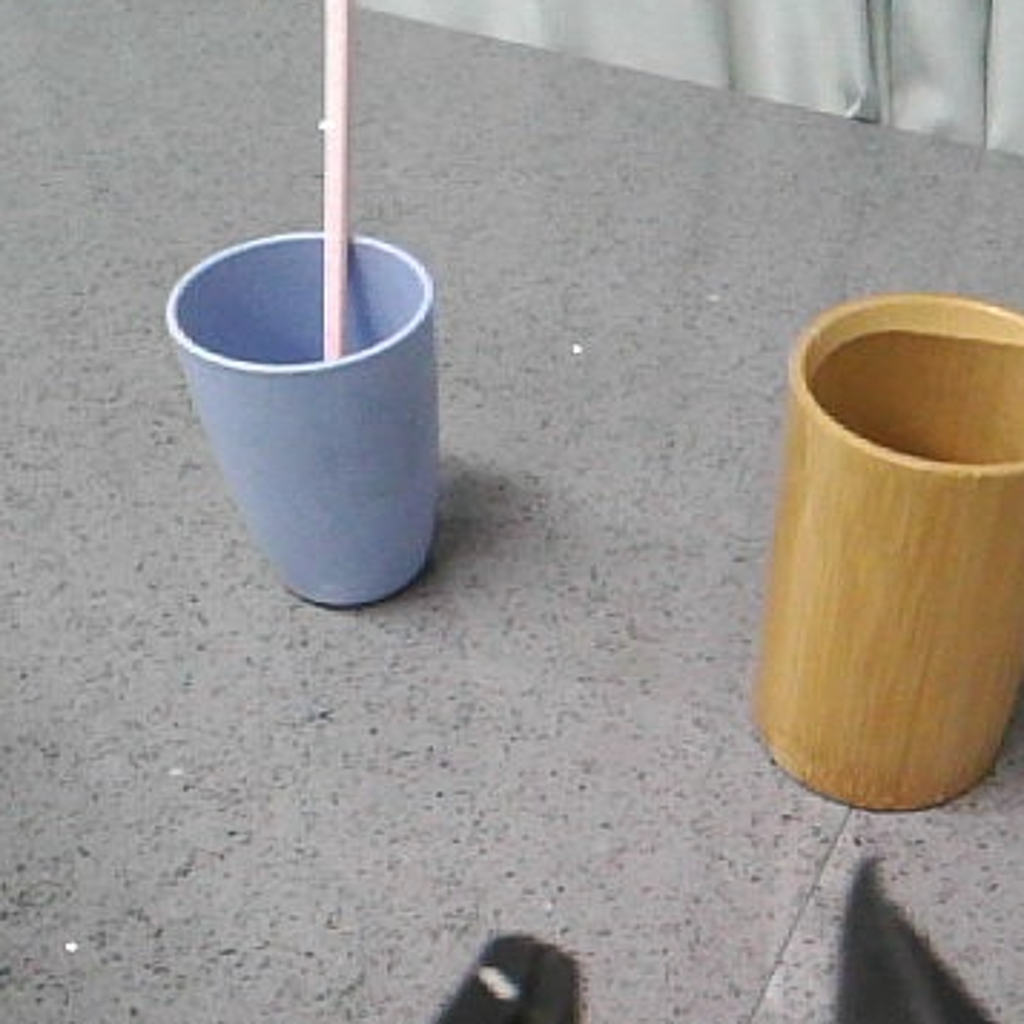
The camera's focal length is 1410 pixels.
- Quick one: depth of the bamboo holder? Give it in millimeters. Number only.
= 411
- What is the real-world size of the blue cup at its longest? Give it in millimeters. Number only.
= 118
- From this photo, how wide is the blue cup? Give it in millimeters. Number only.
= 70
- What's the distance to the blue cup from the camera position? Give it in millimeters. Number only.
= 423
